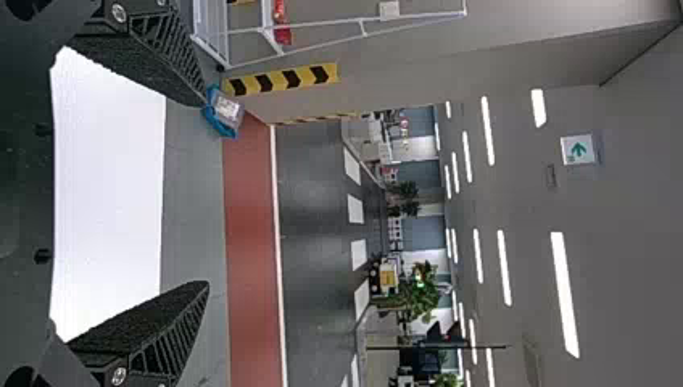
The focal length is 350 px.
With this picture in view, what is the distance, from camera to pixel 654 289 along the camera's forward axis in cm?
229.4

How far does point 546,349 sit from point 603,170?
2722 millimetres

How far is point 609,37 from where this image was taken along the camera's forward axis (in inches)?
78.94

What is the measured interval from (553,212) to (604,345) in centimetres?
139.8

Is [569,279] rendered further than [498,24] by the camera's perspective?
Yes

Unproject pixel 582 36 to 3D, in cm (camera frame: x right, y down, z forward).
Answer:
(134.6, -88.9, 197.9)

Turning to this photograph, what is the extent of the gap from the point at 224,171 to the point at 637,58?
2815 millimetres

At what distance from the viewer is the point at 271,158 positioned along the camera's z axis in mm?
3243

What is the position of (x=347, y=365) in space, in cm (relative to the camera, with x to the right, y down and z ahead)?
(0.6, 273.9, 551.0)

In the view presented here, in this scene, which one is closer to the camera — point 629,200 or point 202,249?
point 202,249

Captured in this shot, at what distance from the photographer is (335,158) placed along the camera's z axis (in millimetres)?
6262

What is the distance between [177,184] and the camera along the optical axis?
73.00 inches

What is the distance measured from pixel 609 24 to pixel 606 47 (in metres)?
0.23

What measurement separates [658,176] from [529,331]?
3.66m

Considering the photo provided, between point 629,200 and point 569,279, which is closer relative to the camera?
point 629,200

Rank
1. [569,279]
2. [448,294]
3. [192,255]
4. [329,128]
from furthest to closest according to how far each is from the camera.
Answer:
[448,294], [329,128], [569,279], [192,255]

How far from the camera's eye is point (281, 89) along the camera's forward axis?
2.36 m

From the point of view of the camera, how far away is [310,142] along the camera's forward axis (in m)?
4.65

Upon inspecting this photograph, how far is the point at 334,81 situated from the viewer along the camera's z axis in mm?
2311

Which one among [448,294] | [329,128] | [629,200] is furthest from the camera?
[448,294]

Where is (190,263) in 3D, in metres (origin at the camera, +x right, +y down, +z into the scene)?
(-0.855, 0.393, 1.911)

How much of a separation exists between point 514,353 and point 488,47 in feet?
18.14

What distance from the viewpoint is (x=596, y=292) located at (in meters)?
3.02
